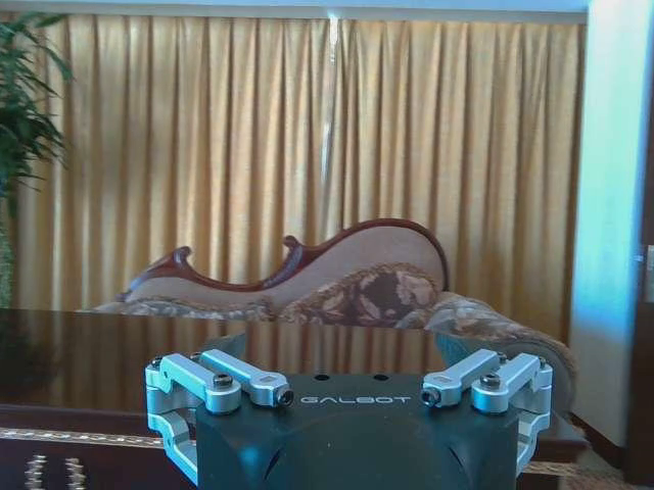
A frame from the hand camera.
camera depth of the point at (365, 245) ... 2.0 m
camera depth of the point at (533, 155) ... 2.6 m
camera depth of the point at (312, 27) ... 2.5 m
camera depth of the point at (203, 42) ... 2.6 m
camera depth of the point at (32, 475) ... 0.5 m
